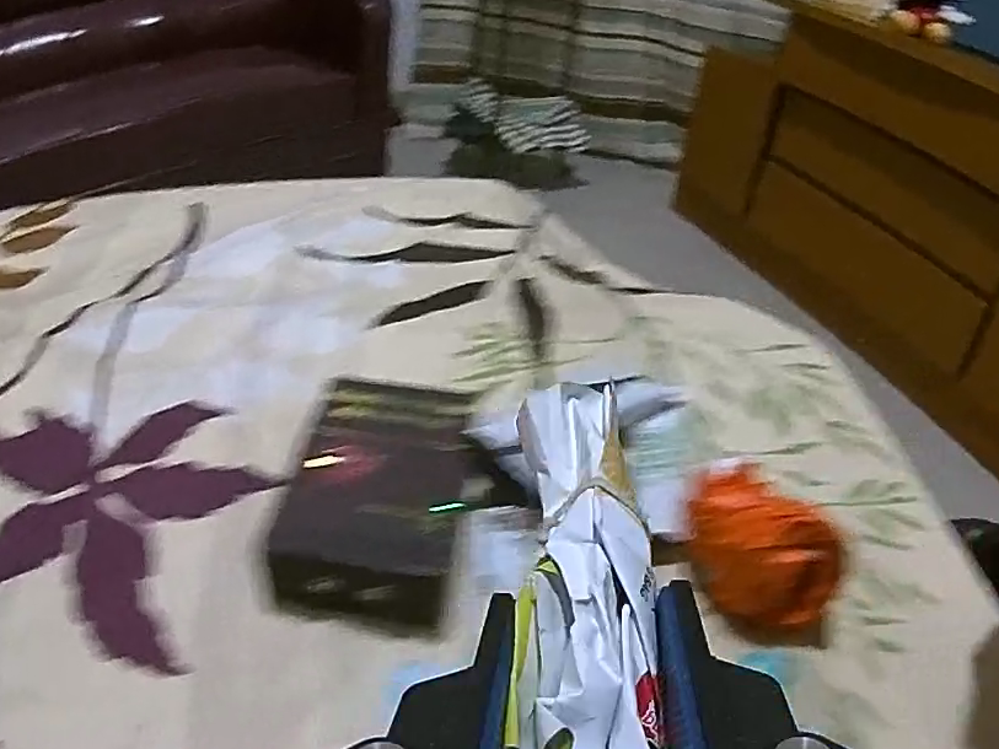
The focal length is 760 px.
Based on this photo, what's the distance between the dark box located at (363, 533) and the orange wrapper located at (764, 549) in centimeters?
=> 12 cm.
Is the breadth of the orange wrapper located at (764, 549) smaller than 7 cm? Yes or no?
=> Yes.
depth from camera for the orange wrapper located at (764, 549)
Give it in centimeters.
=> 22 cm.
